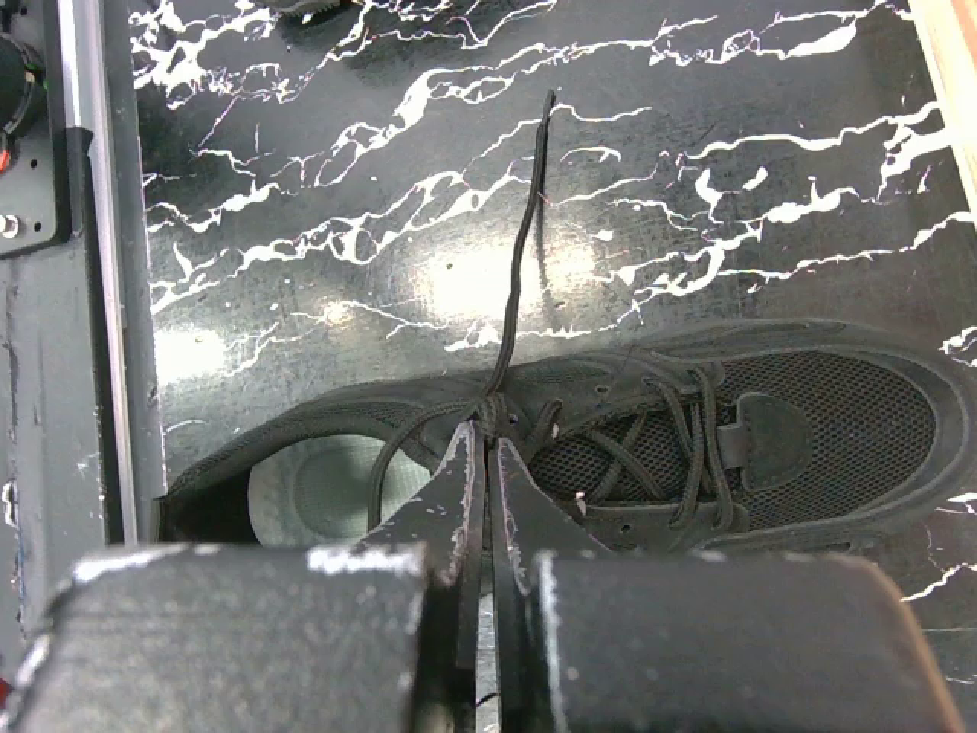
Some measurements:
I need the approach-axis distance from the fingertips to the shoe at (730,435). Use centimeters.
1.9 cm forward.
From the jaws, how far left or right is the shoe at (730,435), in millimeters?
72 mm right or so.
